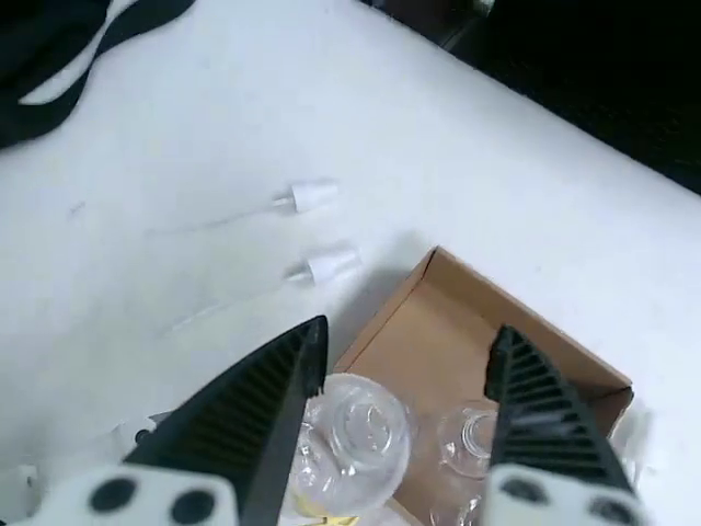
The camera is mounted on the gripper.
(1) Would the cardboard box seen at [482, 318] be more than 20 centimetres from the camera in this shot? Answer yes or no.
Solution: yes
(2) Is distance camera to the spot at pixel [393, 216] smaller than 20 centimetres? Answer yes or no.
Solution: no
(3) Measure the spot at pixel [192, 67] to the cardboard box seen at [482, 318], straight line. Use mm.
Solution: about 357 millimetres
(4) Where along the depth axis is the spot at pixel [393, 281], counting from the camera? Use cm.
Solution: about 40.0 centimetres
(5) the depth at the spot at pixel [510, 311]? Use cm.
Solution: about 35.7 centimetres
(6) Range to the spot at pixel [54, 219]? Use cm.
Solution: about 40.2 centimetres
